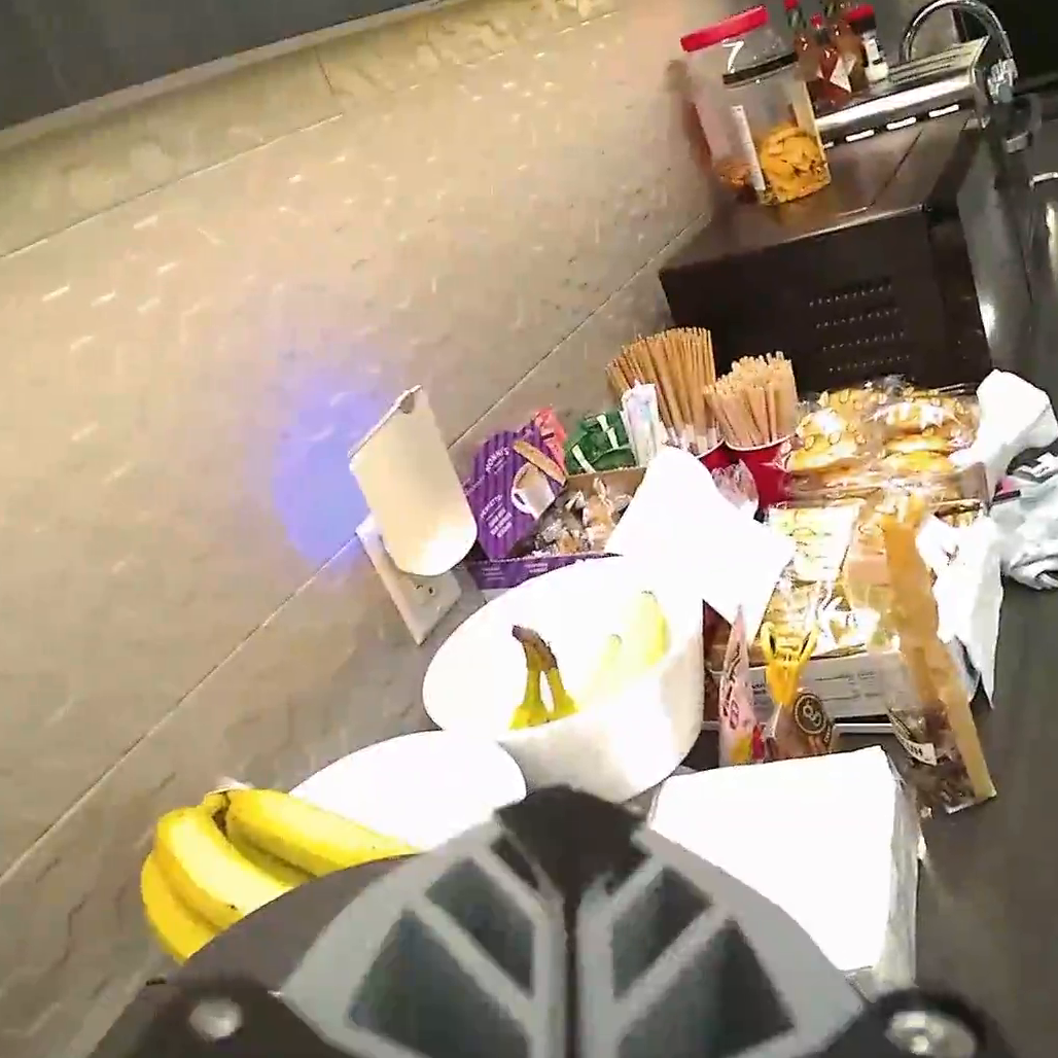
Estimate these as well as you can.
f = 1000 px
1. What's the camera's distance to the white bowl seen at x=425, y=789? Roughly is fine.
approximately 65 centimeters
